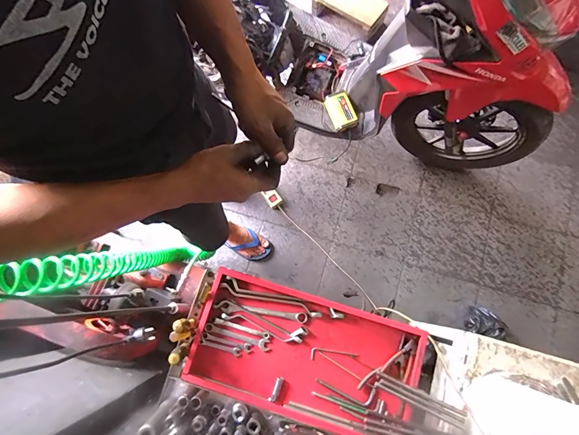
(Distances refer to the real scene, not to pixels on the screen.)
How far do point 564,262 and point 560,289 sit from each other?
0.370ft

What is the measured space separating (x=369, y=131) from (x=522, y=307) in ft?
2.942

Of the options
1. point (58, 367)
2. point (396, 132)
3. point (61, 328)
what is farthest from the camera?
point (396, 132)

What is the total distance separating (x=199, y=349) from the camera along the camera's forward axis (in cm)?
72.0

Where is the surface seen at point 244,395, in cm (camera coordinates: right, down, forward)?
(-9.8, 39.0, 67.0)

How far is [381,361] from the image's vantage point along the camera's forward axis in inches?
27.66

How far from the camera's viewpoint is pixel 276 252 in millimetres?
1285

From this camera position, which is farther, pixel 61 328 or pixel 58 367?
pixel 61 328

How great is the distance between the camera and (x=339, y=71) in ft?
3.845

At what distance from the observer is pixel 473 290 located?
1.239 metres

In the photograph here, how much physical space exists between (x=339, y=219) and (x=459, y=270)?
0.514 meters

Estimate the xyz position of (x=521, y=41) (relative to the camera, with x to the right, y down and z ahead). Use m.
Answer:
(0.444, -0.336, 0.633)

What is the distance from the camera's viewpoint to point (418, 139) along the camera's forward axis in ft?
4.217

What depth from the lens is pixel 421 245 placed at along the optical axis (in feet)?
4.235

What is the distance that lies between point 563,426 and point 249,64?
76.3 cm

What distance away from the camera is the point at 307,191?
4.426ft

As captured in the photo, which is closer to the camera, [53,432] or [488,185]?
[53,432]

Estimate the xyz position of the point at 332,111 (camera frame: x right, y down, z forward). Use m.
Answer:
(0.145, -0.354, 1.086)

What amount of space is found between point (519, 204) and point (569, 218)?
0.185 m

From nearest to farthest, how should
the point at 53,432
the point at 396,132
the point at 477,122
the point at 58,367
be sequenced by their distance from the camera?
the point at 53,432 < the point at 58,367 < the point at 477,122 < the point at 396,132

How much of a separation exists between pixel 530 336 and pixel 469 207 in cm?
52.3

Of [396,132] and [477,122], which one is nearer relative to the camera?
[477,122]

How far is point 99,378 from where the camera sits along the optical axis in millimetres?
657
